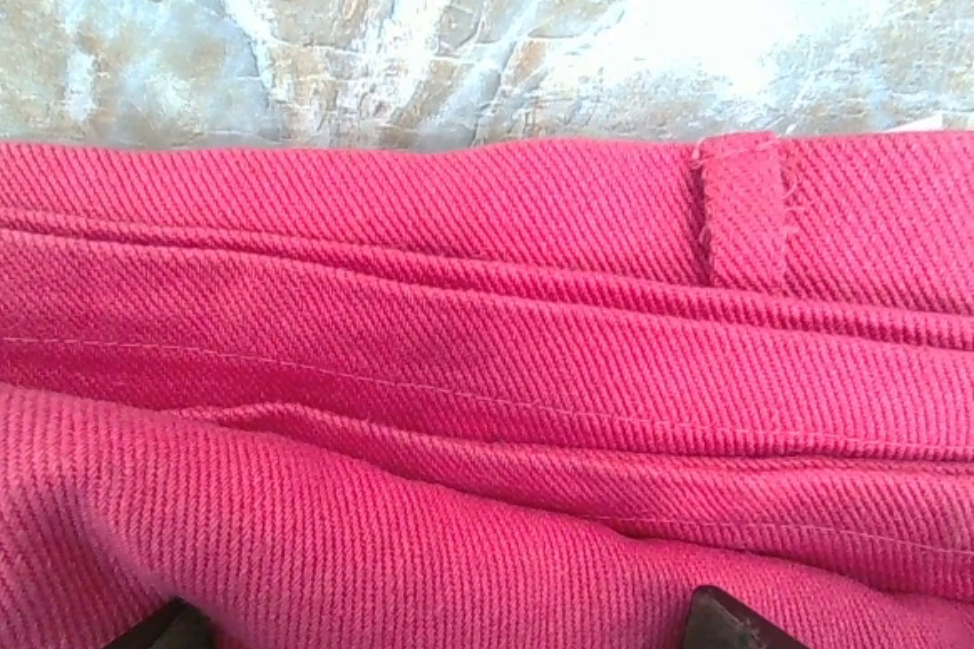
Q: Estimate the sideways and vertical offset of the cloth seen at (x=435, y=419) from the gripper's line of sight. A rough figure will do. Answer in a sentence.
A: 2 millimetres left and 27 millimetres up should do it.
Q: Moving forward 30 millimetres along where it's aimed, does the hand stay short of the cloth seen at (x=435, y=419)?
A: No
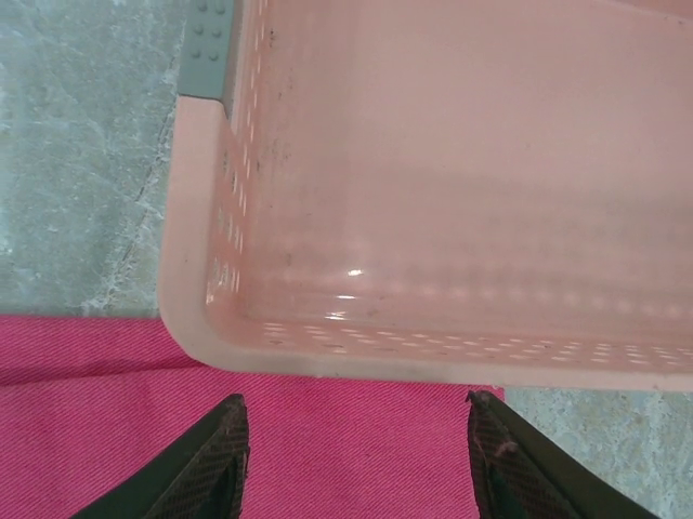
Q: Moving forward 26 millimetres along where it's aimed, does the hand stay short of the cloth seen at (x=100, y=394)?
A: Yes
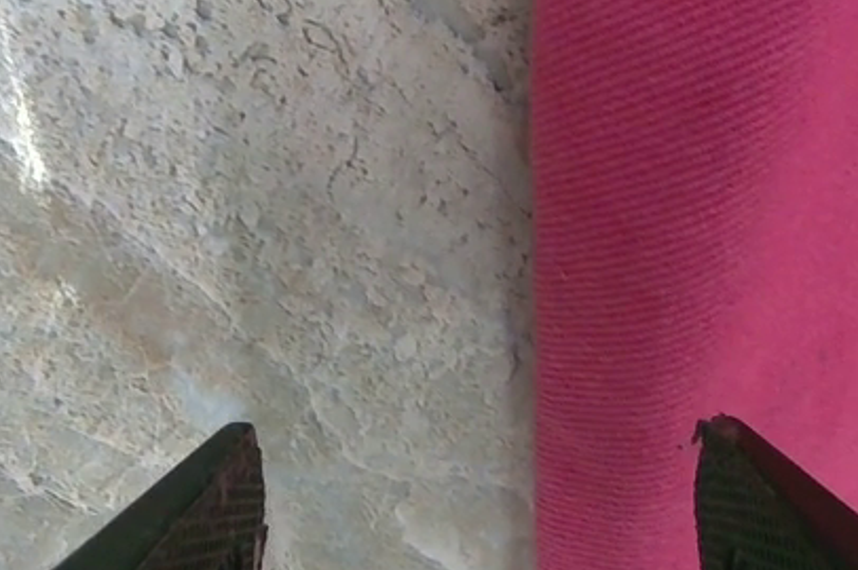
Q: Moving forward 40 millimetres along where it's aimed, does the hand stay short of the cloth seen at (x=833, y=39)?
A: No
